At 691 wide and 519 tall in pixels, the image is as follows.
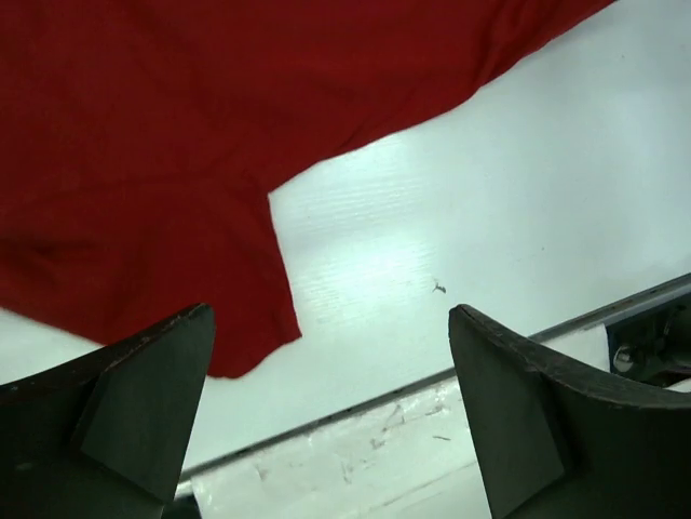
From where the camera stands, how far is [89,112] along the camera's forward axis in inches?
9.50

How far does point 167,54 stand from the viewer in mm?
255

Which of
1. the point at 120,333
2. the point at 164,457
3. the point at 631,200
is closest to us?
the point at 164,457

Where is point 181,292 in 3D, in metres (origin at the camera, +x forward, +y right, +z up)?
(0.269, -0.107, -0.017)

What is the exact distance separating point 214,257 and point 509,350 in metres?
0.222

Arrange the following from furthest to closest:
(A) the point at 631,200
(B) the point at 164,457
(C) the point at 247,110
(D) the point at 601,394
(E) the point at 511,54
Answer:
(A) the point at 631,200 > (E) the point at 511,54 > (C) the point at 247,110 > (B) the point at 164,457 > (D) the point at 601,394

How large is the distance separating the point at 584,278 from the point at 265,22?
1.201ft

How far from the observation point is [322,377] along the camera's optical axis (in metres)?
0.322

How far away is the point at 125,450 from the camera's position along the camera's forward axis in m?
0.091

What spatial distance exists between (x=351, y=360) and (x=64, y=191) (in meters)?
0.219

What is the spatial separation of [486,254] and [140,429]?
0.322 meters

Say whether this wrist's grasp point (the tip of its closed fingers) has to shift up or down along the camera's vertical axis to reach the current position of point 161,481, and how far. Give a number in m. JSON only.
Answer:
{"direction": "down", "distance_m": 0.039}

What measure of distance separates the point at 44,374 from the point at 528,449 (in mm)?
101

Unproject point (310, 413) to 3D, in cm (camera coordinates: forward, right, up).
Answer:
(32.1, -2.9, -11.3)

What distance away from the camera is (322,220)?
0.308 meters

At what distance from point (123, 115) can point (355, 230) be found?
16.8 cm

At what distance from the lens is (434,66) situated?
0.324 m

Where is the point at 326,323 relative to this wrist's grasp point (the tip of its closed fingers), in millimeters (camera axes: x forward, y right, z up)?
(169, -11, -27)

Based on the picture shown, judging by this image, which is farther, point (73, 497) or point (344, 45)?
point (344, 45)

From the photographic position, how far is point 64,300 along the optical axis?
0.236m

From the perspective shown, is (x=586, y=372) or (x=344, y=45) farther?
(x=344, y=45)

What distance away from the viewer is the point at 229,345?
0.283m

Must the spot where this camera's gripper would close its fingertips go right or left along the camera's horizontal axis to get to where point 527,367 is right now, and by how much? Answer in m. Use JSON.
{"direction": "right", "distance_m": 0.043}

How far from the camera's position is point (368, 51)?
303 mm

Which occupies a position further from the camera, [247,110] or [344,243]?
[344,243]

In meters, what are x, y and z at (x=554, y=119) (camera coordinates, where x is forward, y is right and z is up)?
(0.381, 0.187, 0.133)

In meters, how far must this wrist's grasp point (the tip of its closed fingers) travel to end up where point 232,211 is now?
0.156
